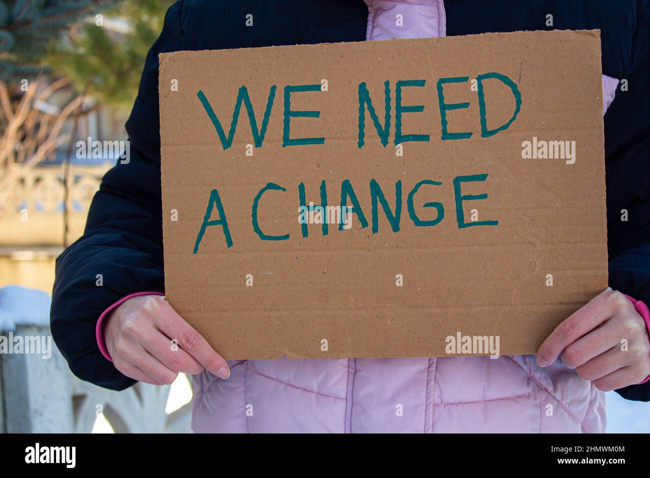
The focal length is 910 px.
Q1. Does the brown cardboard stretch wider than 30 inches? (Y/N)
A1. N

